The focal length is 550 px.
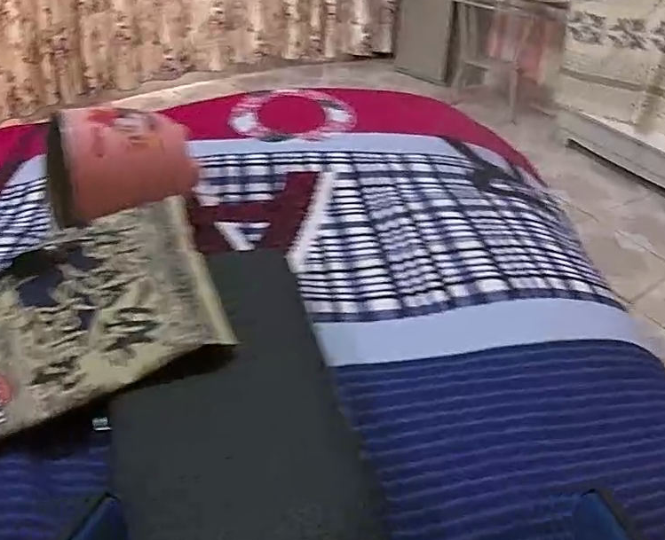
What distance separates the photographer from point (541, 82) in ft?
7.450

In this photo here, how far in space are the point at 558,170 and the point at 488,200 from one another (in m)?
1.601

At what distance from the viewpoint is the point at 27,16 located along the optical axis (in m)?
1.796

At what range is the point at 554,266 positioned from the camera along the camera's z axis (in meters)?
0.256

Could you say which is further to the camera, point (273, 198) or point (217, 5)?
point (217, 5)

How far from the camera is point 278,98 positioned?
0.401 meters

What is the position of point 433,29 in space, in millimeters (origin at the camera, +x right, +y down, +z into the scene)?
(482, -1188, 2470)

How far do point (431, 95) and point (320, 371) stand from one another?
235.4 centimetres

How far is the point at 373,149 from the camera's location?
34.6 centimetres

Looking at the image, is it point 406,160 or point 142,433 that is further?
point 406,160

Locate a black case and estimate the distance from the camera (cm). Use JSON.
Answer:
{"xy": [238, 451], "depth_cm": 15.7}

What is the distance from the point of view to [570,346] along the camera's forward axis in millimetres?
212

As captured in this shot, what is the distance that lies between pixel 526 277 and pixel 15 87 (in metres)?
2.316

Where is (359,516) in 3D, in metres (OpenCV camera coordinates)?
(0.007, 0.068, 0.140)

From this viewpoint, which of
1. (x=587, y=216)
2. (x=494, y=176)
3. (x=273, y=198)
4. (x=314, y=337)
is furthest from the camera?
(x=587, y=216)

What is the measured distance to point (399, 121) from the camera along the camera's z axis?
1.257 ft

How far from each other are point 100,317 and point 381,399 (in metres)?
0.108

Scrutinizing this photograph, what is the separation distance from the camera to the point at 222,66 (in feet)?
8.093
